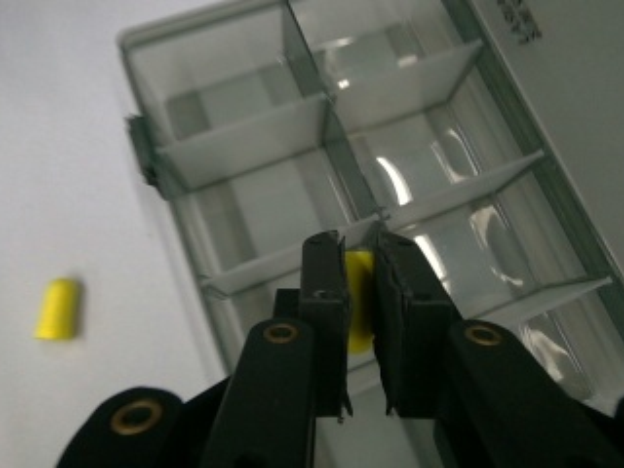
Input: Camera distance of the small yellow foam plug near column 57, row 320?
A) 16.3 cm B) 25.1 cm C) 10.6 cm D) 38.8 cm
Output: A)
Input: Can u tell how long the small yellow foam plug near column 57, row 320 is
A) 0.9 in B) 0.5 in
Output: A)
